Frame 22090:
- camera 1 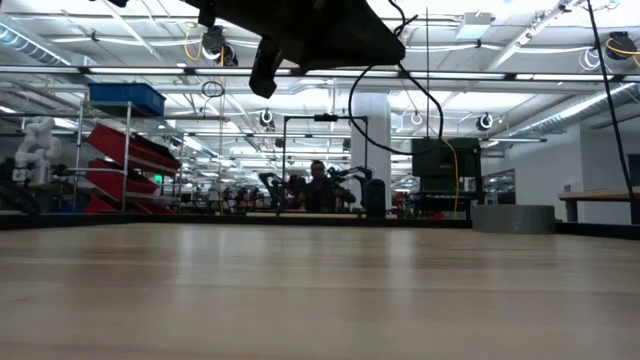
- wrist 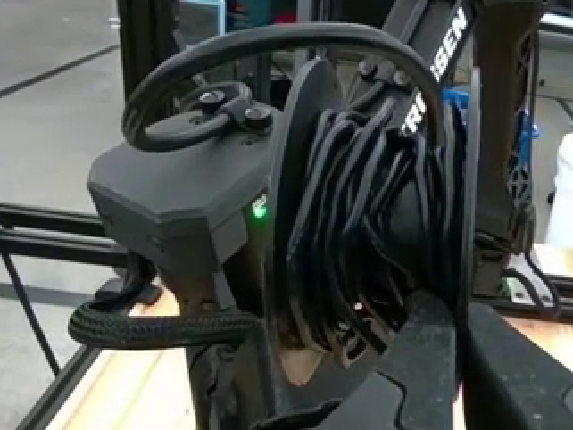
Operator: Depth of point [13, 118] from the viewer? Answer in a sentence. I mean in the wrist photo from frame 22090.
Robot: The depth is 308.9 cm.
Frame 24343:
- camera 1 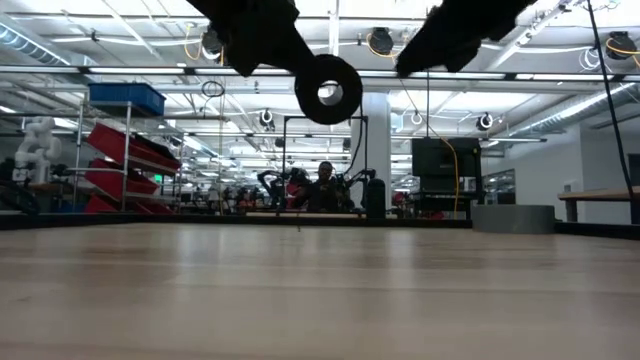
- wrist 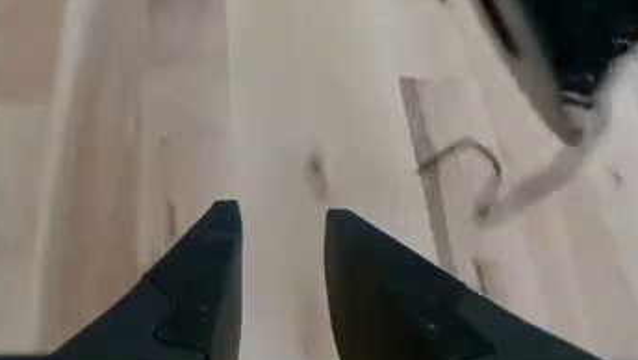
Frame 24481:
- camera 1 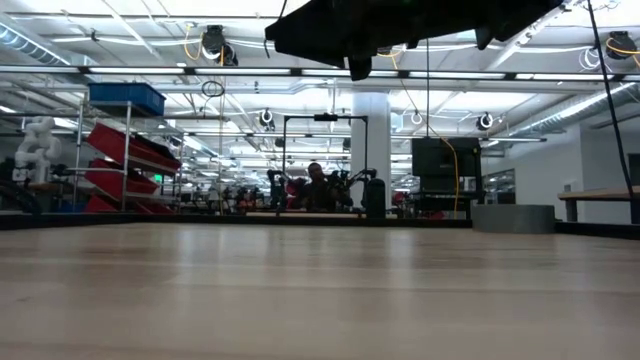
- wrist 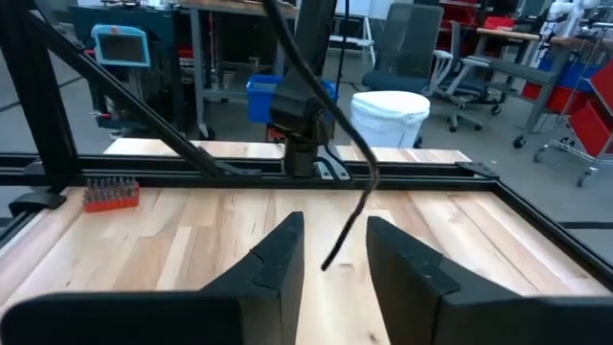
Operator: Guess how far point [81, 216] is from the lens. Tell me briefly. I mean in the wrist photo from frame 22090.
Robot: Estimated at 73.8 cm.
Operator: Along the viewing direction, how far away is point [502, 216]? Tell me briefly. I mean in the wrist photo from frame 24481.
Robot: Roughly 50.5 cm from the viewpoint.
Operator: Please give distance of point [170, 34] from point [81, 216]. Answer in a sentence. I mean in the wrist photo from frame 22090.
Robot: It comes to 28.0 cm.
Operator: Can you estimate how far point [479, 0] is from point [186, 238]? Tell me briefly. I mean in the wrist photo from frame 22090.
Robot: ~25.0 cm
